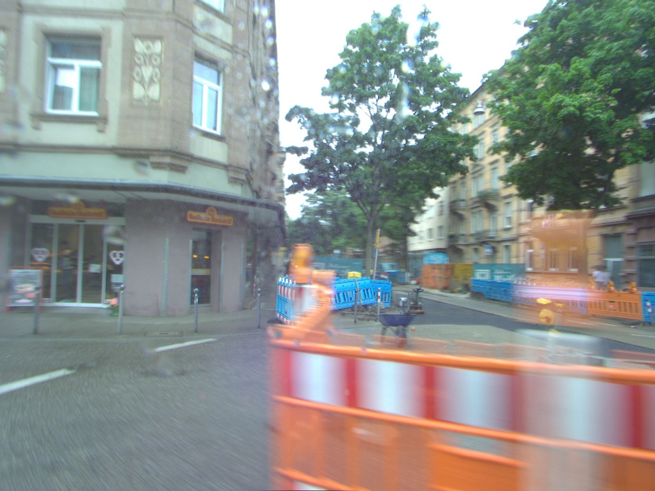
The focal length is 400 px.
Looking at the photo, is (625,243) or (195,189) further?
(625,243)

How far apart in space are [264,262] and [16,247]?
13.9 meters

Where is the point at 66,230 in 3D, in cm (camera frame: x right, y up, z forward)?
(-1099, 63, 1640)

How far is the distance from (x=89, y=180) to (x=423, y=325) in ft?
33.4

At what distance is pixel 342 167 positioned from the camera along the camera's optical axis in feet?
52.9

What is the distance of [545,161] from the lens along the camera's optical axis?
1759 cm

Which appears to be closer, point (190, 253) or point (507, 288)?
point (190, 253)

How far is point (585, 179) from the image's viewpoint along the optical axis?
58.9ft

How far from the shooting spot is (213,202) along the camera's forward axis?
10597 mm

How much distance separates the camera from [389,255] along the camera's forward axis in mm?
74390

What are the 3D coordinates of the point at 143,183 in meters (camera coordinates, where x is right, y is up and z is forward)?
(-4.26, 1.37, 9.14)

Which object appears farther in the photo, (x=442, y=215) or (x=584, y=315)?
(x=442, y=215)

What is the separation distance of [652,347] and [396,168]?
507 inches

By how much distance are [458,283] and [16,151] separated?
87.2 ft

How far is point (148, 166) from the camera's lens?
10.5 m

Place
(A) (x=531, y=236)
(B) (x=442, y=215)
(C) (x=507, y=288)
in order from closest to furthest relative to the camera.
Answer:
(C) (x=507, y=288), (A) (x=531, y=236), (B) (x=442, y=215)

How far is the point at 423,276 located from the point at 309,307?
33.6 metres

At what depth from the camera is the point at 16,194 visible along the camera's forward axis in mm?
10077

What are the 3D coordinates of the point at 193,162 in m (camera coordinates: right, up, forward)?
(-3.78, 2.23, 11.11)

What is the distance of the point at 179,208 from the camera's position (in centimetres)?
1063

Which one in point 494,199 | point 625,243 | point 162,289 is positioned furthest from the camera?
point 494,199

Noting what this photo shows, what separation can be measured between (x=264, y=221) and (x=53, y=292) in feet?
23.3

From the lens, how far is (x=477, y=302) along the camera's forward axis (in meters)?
22.1
